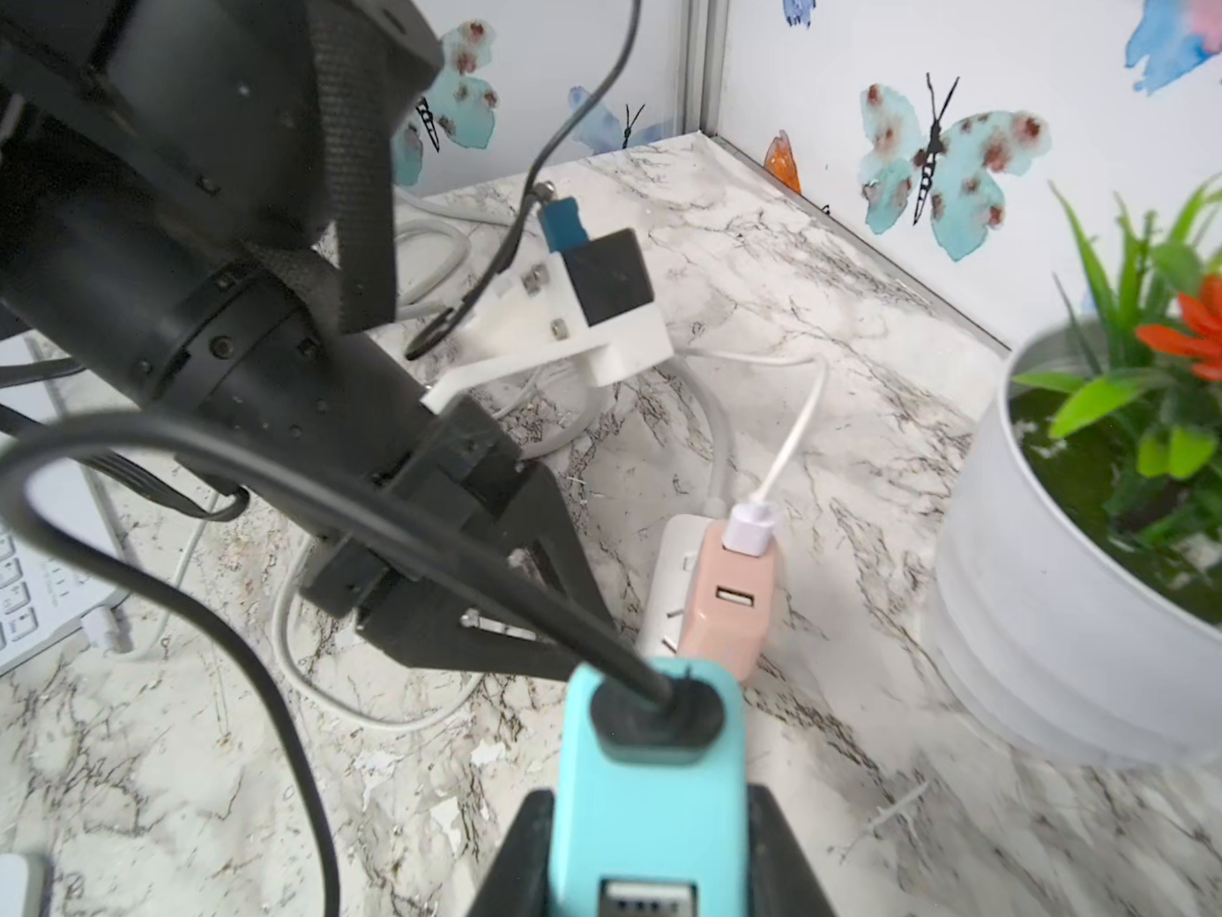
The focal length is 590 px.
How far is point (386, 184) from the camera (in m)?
0.130
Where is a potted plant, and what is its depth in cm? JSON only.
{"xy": [1194, 568], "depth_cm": 17.6}
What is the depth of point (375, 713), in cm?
23.9
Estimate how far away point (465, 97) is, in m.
0.526
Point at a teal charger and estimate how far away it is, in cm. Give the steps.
Position in the image: (647, 905)
Endpoints: (552, 840), (748, 840)
Apparent size = 748 - 552 = 196 px
Physical size: about 2.4 cm
Distance from the camera = focal length * physical size / apparent size = 590 * 2.4 / 196 = 7.2 cm
